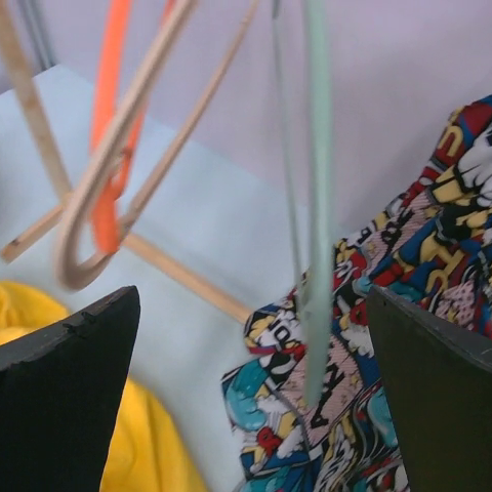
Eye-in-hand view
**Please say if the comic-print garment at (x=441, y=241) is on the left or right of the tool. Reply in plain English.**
Relative to the end effector, the comic-print garment at (x=441, y=241) falls on the right.

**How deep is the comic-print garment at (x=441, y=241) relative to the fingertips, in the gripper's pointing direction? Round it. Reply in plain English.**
The approach-axis offset between the TCP and the comic-print garment at (x=441, y=241) is 0.13 m.

